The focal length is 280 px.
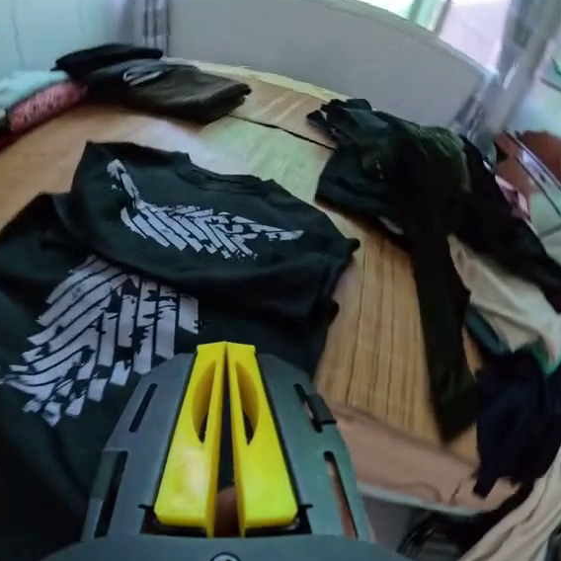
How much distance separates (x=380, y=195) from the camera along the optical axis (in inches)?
23.91

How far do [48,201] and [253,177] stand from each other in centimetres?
39.2

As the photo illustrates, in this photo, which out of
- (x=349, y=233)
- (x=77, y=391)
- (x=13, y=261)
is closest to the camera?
(x=77, y=391)

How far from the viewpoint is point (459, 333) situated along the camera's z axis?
44.6 cm

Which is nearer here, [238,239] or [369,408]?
[369,408]

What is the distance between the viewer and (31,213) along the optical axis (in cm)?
37.2

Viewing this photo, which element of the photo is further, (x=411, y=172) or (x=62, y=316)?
(x=411, y=172)

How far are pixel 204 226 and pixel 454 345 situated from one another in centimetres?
45.4

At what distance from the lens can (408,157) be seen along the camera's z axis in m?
0.55

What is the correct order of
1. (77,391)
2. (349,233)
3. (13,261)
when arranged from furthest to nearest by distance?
(349,233) → (13,261) → (77,391)

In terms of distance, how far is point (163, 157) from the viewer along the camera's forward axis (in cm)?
55.2

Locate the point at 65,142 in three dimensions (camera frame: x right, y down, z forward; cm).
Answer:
(-55.0, -42.7, 58.7)

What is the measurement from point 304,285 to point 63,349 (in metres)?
0.34

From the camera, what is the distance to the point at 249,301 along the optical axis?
0.37 metres

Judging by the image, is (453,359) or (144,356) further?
(453,359)

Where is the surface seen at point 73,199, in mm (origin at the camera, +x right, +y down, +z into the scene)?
(-334, -161, 384)

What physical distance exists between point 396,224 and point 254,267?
0.35 metres

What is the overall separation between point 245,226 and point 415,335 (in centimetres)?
33.4

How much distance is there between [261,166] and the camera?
2.087ft

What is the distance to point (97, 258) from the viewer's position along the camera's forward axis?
35.6cm

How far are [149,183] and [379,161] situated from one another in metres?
0.54

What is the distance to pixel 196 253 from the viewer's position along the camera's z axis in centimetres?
39.9

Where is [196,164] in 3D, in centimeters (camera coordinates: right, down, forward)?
(-17.2, -26.2, 57.8)
